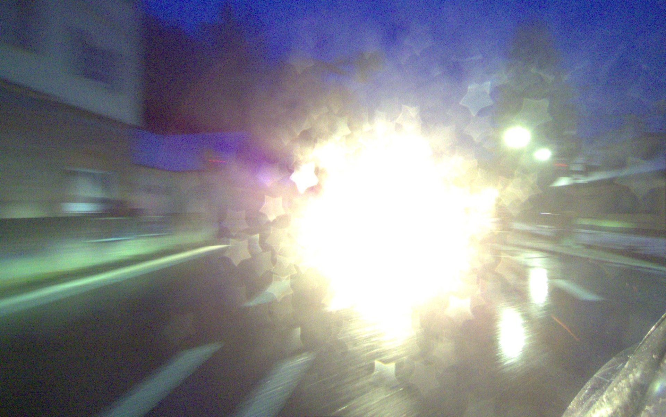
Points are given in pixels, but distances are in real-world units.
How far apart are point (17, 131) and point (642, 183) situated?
32.4m

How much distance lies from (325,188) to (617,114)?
48.4 meters

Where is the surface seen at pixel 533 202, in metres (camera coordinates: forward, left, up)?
(46.44, -27.65, 0.33)

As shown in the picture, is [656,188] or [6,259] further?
[656,188]

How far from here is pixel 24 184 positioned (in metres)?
8.35

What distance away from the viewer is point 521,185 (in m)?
55.9

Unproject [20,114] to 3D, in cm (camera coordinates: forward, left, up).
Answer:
(829, 741, 208)

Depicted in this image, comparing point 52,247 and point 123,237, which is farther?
point 123,237

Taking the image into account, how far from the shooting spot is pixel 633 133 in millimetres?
23344

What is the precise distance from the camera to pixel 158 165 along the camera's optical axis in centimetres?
2361

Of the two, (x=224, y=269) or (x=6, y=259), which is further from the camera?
(x=224, y=269)

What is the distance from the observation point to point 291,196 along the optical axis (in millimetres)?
48719

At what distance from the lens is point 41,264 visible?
607cm

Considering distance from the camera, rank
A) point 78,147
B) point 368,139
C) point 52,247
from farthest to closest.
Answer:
point 368,139 → point 78,147 → point 52,247

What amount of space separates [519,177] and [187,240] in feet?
161

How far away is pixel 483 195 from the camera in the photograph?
7251cm

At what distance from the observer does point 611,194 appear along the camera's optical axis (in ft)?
88.1

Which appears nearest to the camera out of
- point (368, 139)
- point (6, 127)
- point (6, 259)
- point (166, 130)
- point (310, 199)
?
point (6, 259)

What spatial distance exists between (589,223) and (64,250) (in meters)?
37.8

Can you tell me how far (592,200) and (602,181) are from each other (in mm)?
4826

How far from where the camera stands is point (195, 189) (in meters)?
25.4

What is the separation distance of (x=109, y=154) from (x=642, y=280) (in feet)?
47.5

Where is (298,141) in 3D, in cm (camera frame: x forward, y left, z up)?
(5174, 458, 915)
